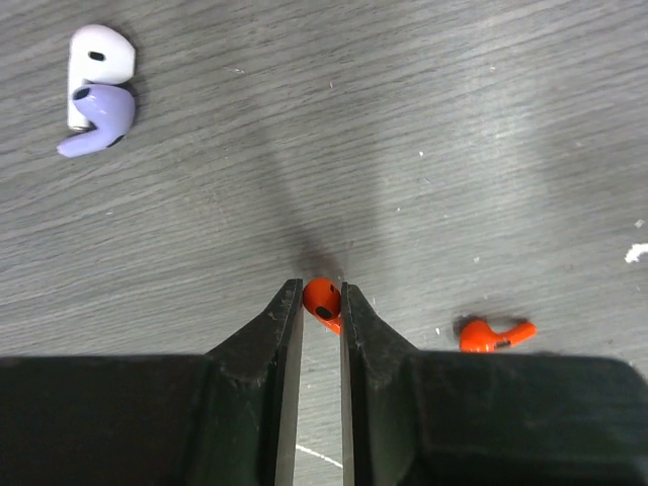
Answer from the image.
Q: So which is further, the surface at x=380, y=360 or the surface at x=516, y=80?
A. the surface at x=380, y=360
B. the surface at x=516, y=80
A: B
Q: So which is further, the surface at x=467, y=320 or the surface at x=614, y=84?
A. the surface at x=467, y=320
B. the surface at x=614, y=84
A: A
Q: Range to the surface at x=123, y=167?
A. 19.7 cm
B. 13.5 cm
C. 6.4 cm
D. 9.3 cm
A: B
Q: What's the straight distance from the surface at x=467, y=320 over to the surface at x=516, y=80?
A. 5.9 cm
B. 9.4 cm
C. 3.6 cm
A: B
